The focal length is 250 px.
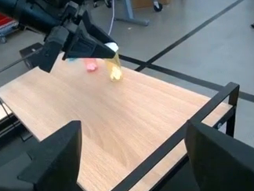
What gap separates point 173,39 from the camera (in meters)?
2.80

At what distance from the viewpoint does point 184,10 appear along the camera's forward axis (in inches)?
134.24

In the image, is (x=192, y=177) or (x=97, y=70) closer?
(x=192, y=177)

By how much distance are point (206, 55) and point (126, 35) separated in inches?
44.44

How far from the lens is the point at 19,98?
455 mm

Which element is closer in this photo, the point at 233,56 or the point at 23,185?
the point at 23,185

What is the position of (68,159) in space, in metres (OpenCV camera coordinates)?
(-0.019, 0.021, 0.082)

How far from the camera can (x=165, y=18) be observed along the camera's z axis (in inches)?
131.32

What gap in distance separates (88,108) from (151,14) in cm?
339.3

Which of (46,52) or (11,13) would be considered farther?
(11,13)

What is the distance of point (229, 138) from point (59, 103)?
0.36 meters

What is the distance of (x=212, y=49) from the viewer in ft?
8.12

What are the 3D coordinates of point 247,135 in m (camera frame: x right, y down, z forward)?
(0.721, 0.239, 1.582)

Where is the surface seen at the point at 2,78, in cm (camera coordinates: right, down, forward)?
(-151.0, -20.9, 294.5)

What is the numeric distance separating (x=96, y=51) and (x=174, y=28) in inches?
110.18

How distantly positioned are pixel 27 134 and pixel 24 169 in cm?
58.3

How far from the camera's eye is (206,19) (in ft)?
9.91

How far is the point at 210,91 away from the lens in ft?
6.49

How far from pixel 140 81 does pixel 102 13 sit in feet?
12.74

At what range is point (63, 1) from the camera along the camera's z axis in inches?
13.23

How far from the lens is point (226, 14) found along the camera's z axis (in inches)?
119.43

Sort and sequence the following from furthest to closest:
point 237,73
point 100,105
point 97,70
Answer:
1. point 237,73
2. point 97,70
3. point 100,105

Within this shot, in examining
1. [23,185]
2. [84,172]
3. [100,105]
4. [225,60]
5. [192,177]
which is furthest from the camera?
[225,60]
